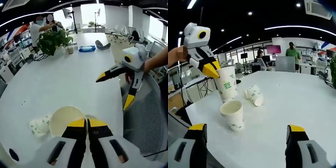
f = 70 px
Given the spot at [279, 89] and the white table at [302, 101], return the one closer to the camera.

the white table at [302, 101]

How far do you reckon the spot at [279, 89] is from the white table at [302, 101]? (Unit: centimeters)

about 20cm

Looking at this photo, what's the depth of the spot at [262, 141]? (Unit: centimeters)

about 17cm

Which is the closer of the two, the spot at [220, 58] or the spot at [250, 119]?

the spot at [250, 119]

